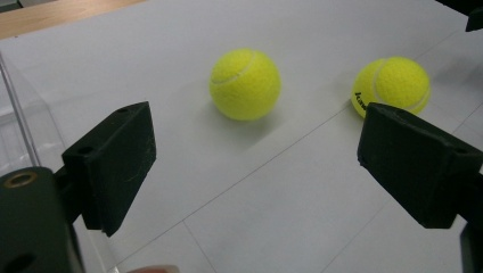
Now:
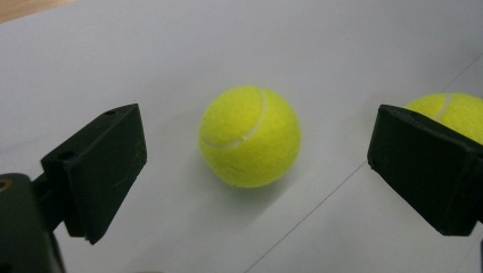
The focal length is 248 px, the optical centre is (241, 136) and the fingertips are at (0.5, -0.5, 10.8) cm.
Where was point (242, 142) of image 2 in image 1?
[238, 77]
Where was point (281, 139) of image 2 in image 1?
[265, 76]
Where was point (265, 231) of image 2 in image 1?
[257, 155]
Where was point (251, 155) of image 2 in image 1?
[244, 85]
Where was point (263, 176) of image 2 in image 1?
[254, 104]
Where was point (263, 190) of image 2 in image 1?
[256, 126]
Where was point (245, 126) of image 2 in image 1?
[240, 66]
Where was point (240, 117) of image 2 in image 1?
[238, 62]
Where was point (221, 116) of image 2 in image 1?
[225, 63]
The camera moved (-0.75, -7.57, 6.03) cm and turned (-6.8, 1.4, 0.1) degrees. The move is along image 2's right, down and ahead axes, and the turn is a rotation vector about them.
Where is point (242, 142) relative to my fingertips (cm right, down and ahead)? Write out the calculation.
Same point in image 1: (238, 77)
Lens distortion: small
With the camera's turn undone = (238, 77) rotated by (6.8, -1.4, -0.1) degrees = (232, 45)
Disparity in y = 45 - 142 = -97 px
Pixels from centre = 45 - 136 = -91 px
Depth = (focal length × move down - pixels from centre × move ahead) / disparity = (248 × (-7.57) - (-91) × 6.03) / (-97) = (-1877.36 - (-548.73)) / (-97) = -1328.63 / (-97) = 13.7 cm
Right of the camera = (x - centre x) × depth / focal length = (242 - 241) × 13.7 / 248 = 0.1 cm
Down from the camera = (y - centre y) × depth / focal length = (142 - 136) × 13.7 / 248 = 0.3 cm
Offset = (right, down, depth) - fingertips = (0.1, 0.3, 13.7) - (0.5, -0.5, 10.8) = (-0.4, 0.8, 2.9) cm
Would closing now pinch that exact spot? no
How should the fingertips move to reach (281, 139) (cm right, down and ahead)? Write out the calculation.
Same point in image 1: (265, 76)
Lens distortion: small
With the camera's turn undone = (265, 76) rotated by (6.8, -1.4, -0.1) degrees = (260, 44)
Disparity in y = 44 - 139 = -95 px
Pixels from centre = 44 - 136 = -92 px
Depth = (focal length × move down - pixels from centre × move ahead) / disparity = (248 × (-7.57) - (-92) × 6.03) / (-95) = (-1877.36 - (-554.76)) / (-95) = -1322.6 / (-95) = 13.9 cm
Right of the camera = (x - centre x) × depth / focal length = (281 - 241) × 13.9 / 248 = 2.2 cm
Down from the camera = (y - centre y) × depth / focal length = (139 - 136) × 13.9 / 248 = 0.2 cm
Offset = (right, down, depth) - fingertips = (2.2, 0.2, 13.9) - (0.5, -0.5, 10.8) = (1.7, 0.7, 3.1) cm
Would closing now pinch that exact spot? no
